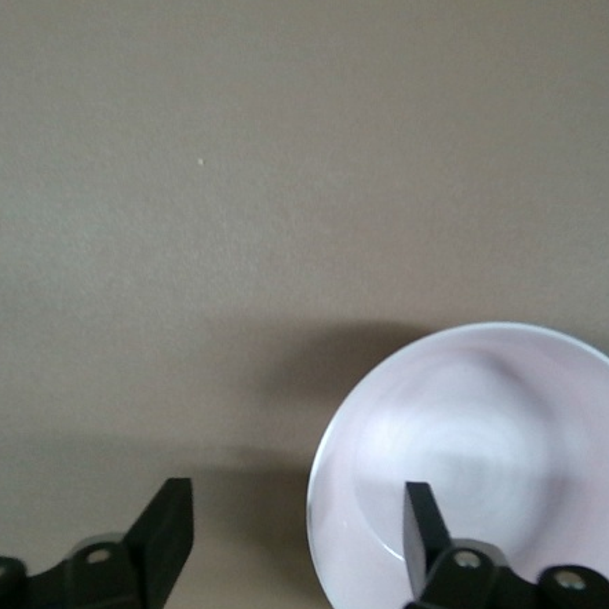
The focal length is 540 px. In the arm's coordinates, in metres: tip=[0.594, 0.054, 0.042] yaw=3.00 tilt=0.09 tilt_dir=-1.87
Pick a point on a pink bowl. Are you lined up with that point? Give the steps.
Pink bowl: pixel (504, 455)
Where the gripper would land: (298, 518)
Offset right in the picture ≈ 0.080 m
Offset up in the picture ≈ 0.009 m
Picture right, in the arm's axes = (cos(yaw), sin(yaw)) = (cos(3.00), sin(3.00)) = (-0.990, 0.141)
Picture up, in the arm's axes = (-sin(yaw), cos(yaw)) = (-0.141, -0.990)
Move = offset right × picture right + offset up × picture up = 0.080 × (-0.990, 0.141) + 0.009 × (-0.141, -0.990) = (-0.080, 0.002) m
Target = tip + move = (0.594, 0.054) + (-0.080, 0.002) = (0.514, 0.056) m
Distance to move = √((-0.080)² + 0.002²) = 0.080 m
Lined up (within 0.02 m)? 0.080 ≥ 0.02, so no
